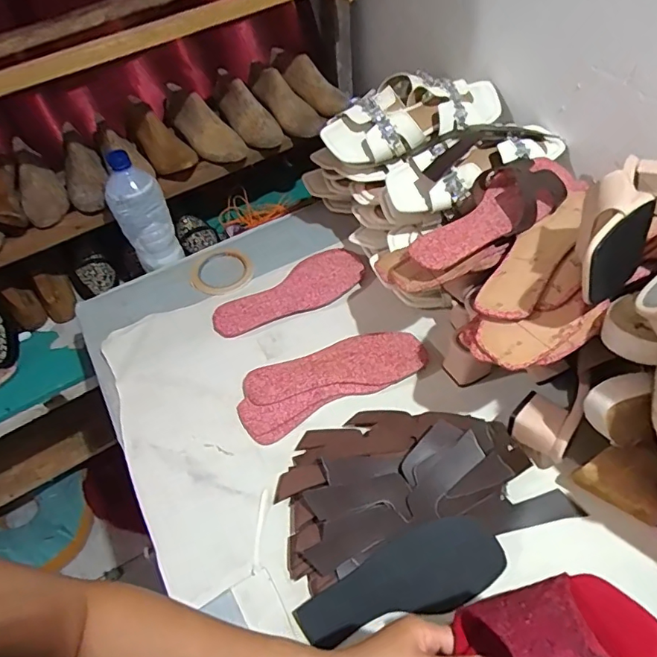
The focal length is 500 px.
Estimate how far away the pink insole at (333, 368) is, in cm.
66.6
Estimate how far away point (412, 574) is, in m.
0.501
